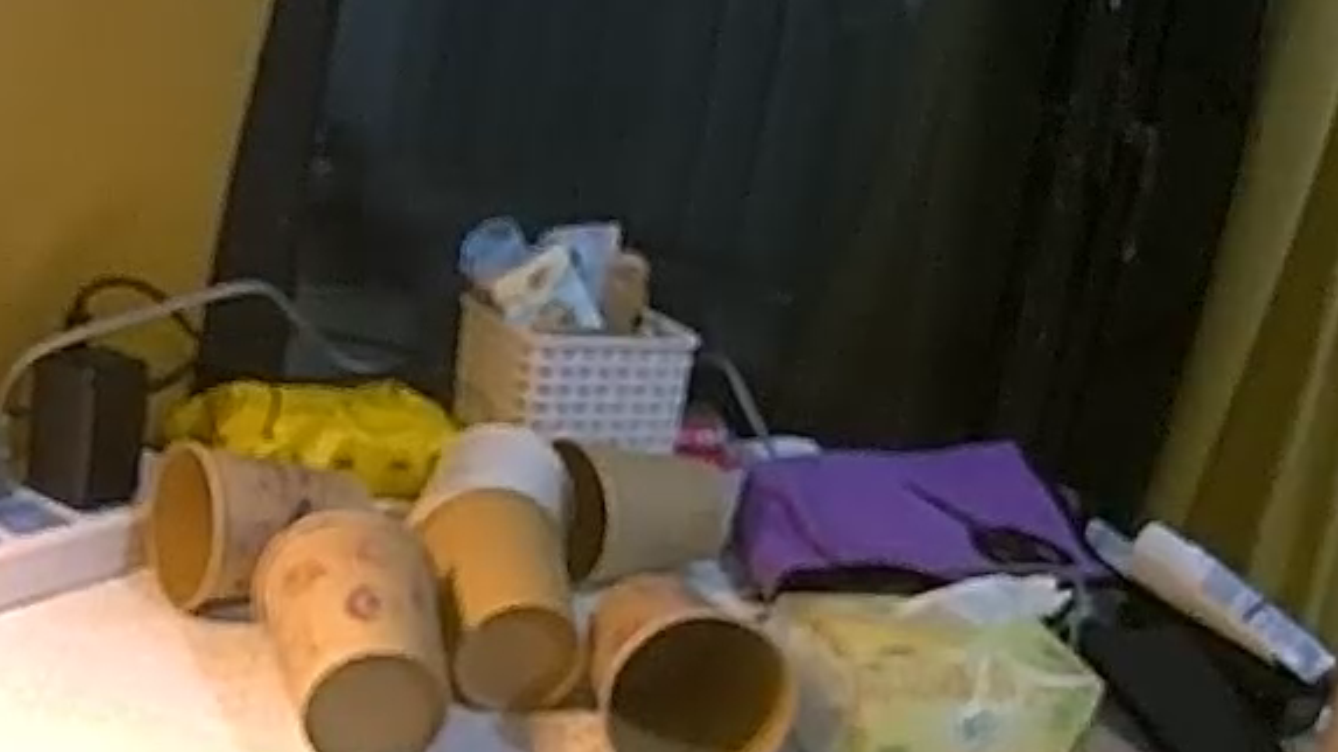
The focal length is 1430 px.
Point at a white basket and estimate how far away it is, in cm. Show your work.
Position in the image: (605, 388)
Opposite edges: (455, 363), (688, 385)
Size in pixels = sqrt((688 - 455)^2 + (385 - 363)^2) = 234 px
Physical size: about 12.1 cm
Distance from the camera = focal length * physical size / size in pixels = 1430 * 12.1 / 234 = 73.9 cm
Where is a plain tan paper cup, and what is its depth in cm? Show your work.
Position in the image: (346, 601)
Opposite edges: (282, 667), (440, 609)
Size in pixels = sqrt((440 - 282)^2 + (667 - 609)^2) = 168 px
Physical size: about 6.1 cm
Distance from the camera = focal length * physical size / size in pixels = 1430 * 6.1 / 168 = 51.9 cm
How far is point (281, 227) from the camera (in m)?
0.730
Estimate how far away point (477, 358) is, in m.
0.743
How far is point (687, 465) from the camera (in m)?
0.709
